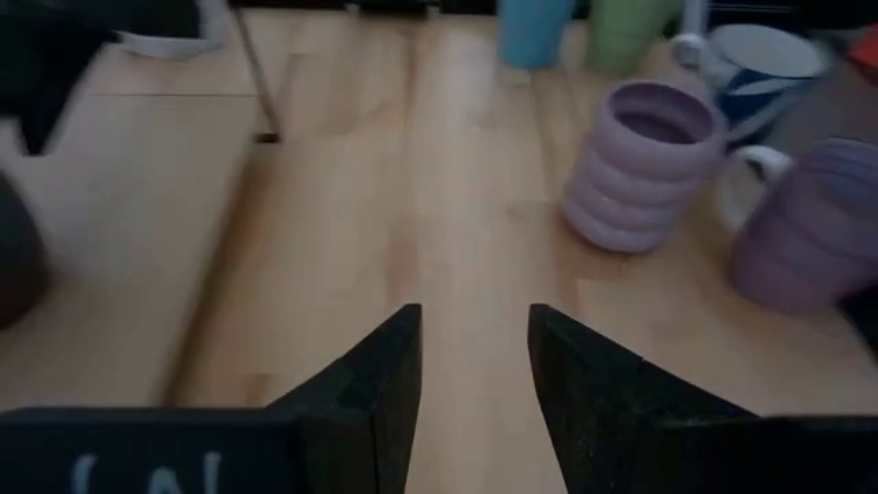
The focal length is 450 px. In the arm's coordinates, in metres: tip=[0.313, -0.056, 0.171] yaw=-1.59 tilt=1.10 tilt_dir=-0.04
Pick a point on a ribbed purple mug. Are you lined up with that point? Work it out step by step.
Ribbed purple mug: at (650, 158)
Going straight down, the gripper lands: below the image
Error right in the image ≈ 0.125 m
Error up in the image ≈ 0.173 m
Image right, in the arm's axes = (cos(yaw), sin(yaw)) = (cos(-1.59), sin(-1.59)) = (-0.019, -1.000)
Image up, in the arm's axes = (-sin(yaw), cos(yaw)) = (1.000, -0.019)
Move = error right × image right + error up × image up = 0.125 × (-0.019, -1.000) + 0.173 × (1.000, -0.019) = (0.171, -0.128) m
Target = tip + move = (0.313, -0.056) + (0.171, -0.128) = (0.484, -0.184) m
Distance to move = √(0.171² + (-0.128)²) = 0.214 m
Lined up (within 0.02 m)? 0.214 ≥ 0.02, so no
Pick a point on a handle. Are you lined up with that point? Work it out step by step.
Handle: at (760, 155)
Going straight down, the gripper lands: below the image
Error right in the image ≈ 0.215 m
Error up in the image ≈ 0.198 m
Image right, in the arm's axes = (cos(yaw), sin(yaw)) = (cos(-1.59), sin(-1.59)) = (-0.019, -1.000)
Image up, in the arm's axes = (-sin(yaw), cos(yaw)) = (1.000, -0.019)
Move = error right × image right + error up × image up = 0.215 × (-0.019, -1.000) + 0.198 × (1.000, -0.019) = (0.194, -0.219) m
Target = tip + move = (0.313, -0.056) + (0.194, -0.219) = (0.507, -0.275) m
Distance to move = √(0.194² + (-0.219)²) = 0.293 m
Lined up (within 0.02 m)? 0.293 ≥ 0.02, so no
